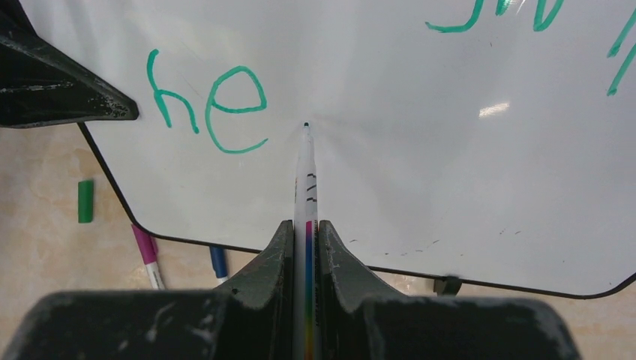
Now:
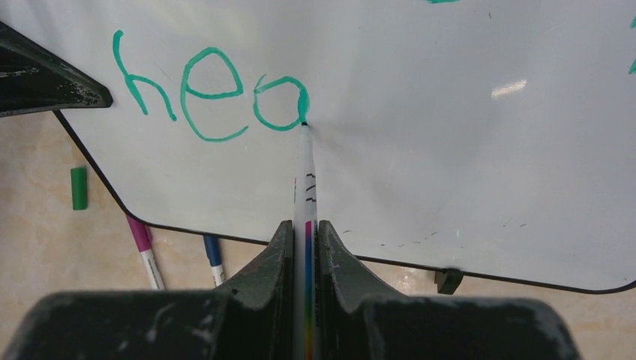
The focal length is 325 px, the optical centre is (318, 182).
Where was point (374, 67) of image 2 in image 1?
[388, 86]
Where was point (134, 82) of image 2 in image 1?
[162, 96]
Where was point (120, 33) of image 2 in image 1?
[156, 52]
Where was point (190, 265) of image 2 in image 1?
[195, 277]
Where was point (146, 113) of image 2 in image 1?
[170, 126]
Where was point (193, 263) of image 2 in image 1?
[199, 275]
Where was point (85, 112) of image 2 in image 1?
[110, 123]
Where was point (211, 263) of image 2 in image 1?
[217, 275]
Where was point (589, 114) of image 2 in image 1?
[573, 129]
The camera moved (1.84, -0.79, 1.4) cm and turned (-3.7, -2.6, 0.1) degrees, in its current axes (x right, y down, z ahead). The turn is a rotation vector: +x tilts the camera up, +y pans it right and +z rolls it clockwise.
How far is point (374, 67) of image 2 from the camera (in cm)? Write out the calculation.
Same point in image 1: (388, 86)
Lens distortion: small
Corrected for the turn = (388, 86) rotated by (3.7, 2.6, -0.1) degrees = (405, 61)
Parallax in x = 405 - 374 = 31 px
Pixels from centre = 405 - 318 = 87 px
Depth = (focal length · move right - pixels from centre · move ahead) / parallax = (325 · 1.84 - 87 · 1.4) / 31 = (598 - 121.8) / 31 = 476.2 / 31 = 15.4 cm
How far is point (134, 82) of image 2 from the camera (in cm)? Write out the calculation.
Same point in image 1: (162, 96)
Lens distortion: small
Corrected for the turn = (162, 96) rotated by (3.7, 2.6, -0.1) degrees = (177, 75)
Parallax in x = 177 - 134 = 43 px
Pixels from centre = 177 - 318 = -141 px
Depth = (focal length · move right - pixels from centre · move ahead) / parallax = (325 · 1.84 - (-141) · 1.4) / 43 = (598 - (-197.4)) / 43 = 795.4 / 43 = 18.5 cm
